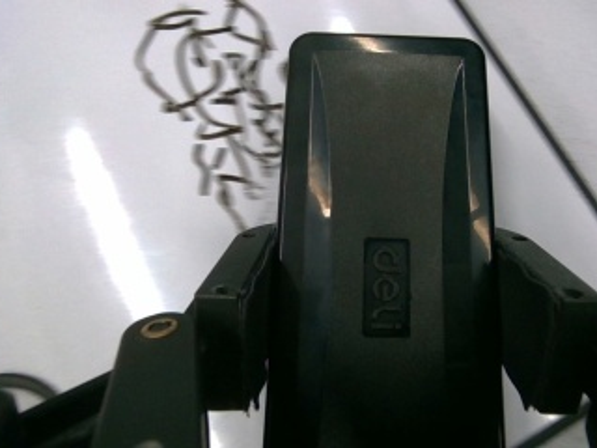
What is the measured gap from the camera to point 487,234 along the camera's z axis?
7.8 centimetres

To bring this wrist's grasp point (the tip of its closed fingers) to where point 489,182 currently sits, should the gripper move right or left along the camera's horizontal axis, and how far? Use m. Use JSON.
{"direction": "right", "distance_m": 0.020}

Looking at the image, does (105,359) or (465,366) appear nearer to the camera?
(465,366)

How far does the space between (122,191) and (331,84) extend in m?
0.072

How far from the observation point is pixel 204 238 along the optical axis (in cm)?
12.0

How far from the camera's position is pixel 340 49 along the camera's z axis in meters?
0.090

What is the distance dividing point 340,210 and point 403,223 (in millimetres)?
13

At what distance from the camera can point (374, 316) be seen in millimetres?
76

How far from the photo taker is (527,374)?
66mm

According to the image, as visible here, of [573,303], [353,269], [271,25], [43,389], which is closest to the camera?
[573,303]

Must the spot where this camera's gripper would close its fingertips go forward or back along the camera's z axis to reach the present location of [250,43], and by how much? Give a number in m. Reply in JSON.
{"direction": "forward", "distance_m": 0.022}

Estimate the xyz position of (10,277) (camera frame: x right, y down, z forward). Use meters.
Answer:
(-0.080, 0.015, 0.121)

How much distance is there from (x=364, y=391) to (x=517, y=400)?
5.5 centimetres

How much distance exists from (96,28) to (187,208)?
0.070 m

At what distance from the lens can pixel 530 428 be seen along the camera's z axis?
99 millimetres

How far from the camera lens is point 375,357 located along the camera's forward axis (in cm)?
7.4

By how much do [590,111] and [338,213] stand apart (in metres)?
0.106

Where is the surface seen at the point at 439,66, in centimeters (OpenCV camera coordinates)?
(3.1, -3.4, 8.6)

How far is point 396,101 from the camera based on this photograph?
8.5 cm

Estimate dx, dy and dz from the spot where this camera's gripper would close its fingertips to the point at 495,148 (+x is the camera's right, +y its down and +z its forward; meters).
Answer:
(0.042, -0.030, 0.010)

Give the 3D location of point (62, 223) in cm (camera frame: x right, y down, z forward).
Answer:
(-6.8, 0.0, 12.4)

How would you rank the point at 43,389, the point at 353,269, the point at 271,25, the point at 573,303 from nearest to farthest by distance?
the point at 573,303, the point at 353,269, the point at 43,389, the point at 271,25

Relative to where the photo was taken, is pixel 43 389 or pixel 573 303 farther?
pixel 43 389

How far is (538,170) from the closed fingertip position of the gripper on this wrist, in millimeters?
60

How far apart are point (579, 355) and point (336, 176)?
0.173 feet

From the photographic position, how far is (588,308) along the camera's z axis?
57 mm

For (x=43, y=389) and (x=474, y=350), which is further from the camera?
(x=43, y=389)
